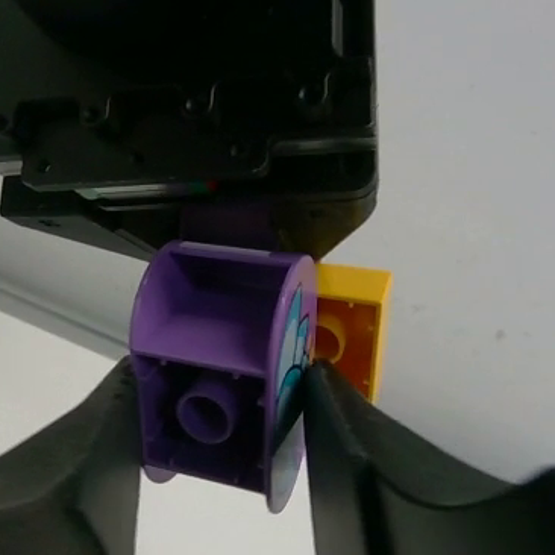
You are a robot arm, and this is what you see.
Tracing a straight line with your finger from the rounded purple lego @ (222, 367) toward the yellow lego @ (354, 329), do you move left or right?
Answer: right
If the rounded purple lego @ (222, 367) is to end up where the yellow lego @ (354, 329) is now, must it go right or left in the camera view?
Answer: right
